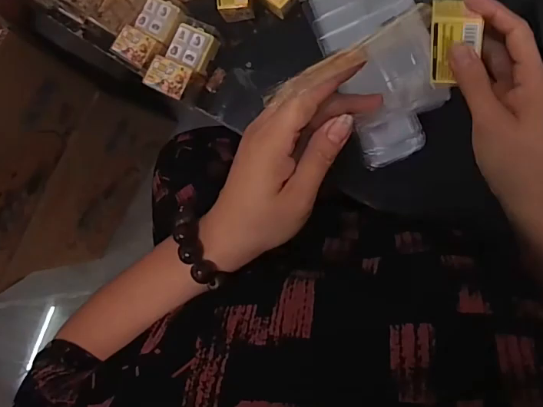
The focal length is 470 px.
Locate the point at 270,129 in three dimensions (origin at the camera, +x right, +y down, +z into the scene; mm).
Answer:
(-1, -45, 284)

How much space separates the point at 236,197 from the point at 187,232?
0.051 metres

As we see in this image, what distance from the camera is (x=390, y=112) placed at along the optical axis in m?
0.460

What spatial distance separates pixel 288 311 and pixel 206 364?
0.060 metres

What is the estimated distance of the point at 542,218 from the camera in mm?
278

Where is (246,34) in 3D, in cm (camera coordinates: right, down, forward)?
(-3.1, -19.0, 51.1)

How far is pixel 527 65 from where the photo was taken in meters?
0.264

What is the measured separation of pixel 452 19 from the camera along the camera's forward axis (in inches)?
10.84

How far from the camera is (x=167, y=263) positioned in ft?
1.092

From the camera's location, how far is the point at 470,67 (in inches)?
10.87

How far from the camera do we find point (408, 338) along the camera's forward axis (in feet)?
0.852

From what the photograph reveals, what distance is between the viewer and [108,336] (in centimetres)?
34.0

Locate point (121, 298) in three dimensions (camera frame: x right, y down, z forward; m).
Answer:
(-0.114, 0.076, 0.346)

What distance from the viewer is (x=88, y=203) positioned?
0.937 metres

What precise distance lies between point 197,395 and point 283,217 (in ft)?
0.408

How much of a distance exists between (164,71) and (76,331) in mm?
278
